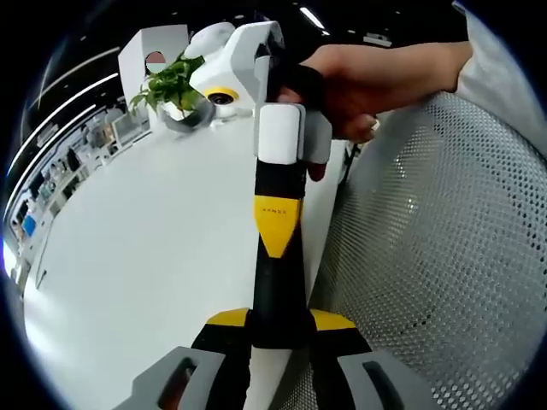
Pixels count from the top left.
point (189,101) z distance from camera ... 44.6 centimetres
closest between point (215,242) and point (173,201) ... point (215,242)
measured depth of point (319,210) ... 19.3 centimetres
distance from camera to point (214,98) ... 11.4 centimetres
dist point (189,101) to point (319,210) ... 58.0 centimetres
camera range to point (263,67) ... 6.7 centimetres
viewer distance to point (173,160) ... 33.5 centimetres
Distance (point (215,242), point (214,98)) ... 13.4 centimetres
